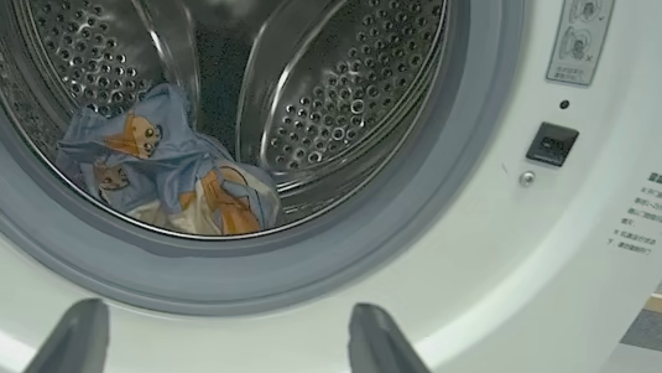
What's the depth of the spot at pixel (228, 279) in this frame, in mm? I'd estimate 401 mm.
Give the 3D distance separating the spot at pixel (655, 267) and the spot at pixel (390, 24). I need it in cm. Close to 37.2 cm.
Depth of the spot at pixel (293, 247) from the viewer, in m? 0.406 m from the camera.
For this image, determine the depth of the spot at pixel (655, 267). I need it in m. Around 0.382 m.
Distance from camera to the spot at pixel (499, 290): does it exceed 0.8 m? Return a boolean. false
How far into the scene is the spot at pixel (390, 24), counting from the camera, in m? Looks like 0.657 m.
